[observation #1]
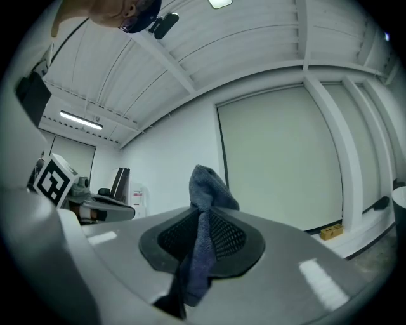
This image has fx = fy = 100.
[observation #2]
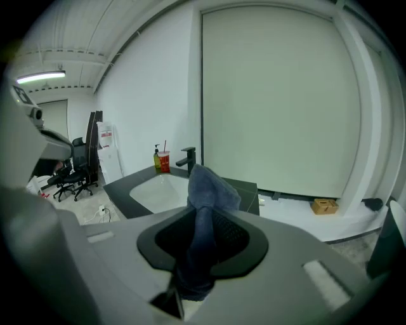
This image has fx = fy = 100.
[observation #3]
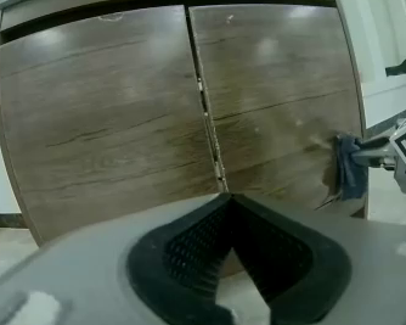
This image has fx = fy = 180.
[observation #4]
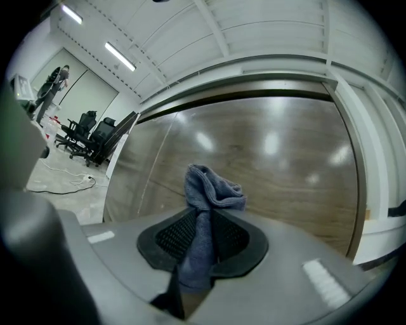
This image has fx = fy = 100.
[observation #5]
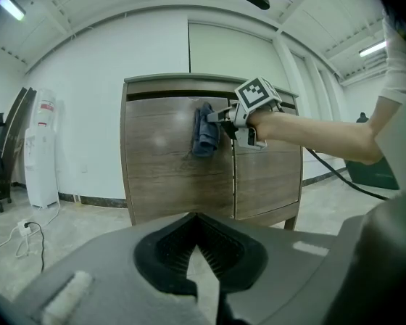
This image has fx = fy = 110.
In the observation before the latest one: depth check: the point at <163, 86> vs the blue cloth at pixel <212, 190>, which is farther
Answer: the point at <163, 86>
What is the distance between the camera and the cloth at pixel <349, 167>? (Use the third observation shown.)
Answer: 341 millimetres
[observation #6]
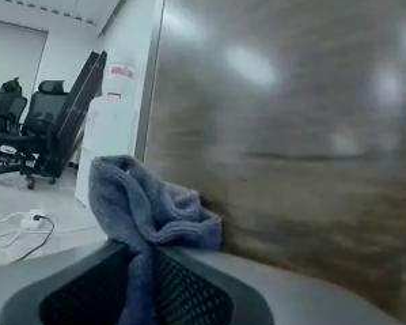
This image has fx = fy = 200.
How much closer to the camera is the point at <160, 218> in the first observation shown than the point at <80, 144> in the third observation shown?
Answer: 199 millimetres
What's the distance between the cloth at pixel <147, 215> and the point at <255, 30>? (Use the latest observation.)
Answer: 104 millimetres
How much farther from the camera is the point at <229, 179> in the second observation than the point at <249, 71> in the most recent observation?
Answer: 450 millimetres
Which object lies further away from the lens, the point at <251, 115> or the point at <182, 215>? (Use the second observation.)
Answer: the point at <251, 115>
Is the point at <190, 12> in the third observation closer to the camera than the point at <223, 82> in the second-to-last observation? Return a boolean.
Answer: true
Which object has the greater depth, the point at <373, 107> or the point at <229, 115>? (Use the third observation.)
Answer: the point at <373, 107>
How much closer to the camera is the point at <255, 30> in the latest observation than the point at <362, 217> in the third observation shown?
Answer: 337 millimetres
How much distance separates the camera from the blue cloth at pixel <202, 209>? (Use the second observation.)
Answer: 98 millimetres
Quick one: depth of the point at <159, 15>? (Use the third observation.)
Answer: 231 millimetres
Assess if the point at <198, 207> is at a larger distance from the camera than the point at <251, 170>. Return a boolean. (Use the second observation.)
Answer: false
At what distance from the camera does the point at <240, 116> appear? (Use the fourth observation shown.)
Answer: 145 millimetres
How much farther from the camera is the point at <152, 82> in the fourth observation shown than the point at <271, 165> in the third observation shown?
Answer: 1769 millimetres
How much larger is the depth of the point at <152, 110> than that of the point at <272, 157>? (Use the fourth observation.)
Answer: 270 millimetres
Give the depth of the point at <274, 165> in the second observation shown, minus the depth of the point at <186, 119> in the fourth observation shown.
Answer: 437 millimetres
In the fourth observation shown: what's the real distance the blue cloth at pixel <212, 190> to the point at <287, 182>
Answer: 84 millimetres
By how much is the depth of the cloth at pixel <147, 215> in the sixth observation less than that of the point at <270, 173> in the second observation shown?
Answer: 578 millimetres
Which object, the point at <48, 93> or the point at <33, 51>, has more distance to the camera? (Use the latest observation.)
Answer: the point at <33, 51>
